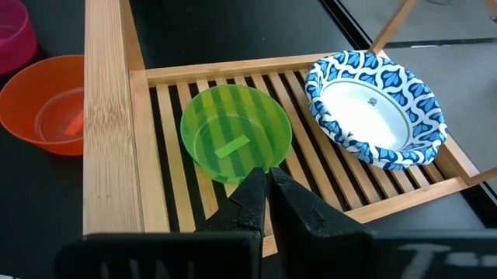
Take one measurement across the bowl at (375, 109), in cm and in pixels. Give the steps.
True span ≈ 17.2 cm
Edges: (311, 66), (437, 150)
Span in pixels = √((437 − 311)² + (150 − 66)²) = 151 px
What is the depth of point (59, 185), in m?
0.25
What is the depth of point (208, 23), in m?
0.43
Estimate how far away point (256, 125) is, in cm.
32.0
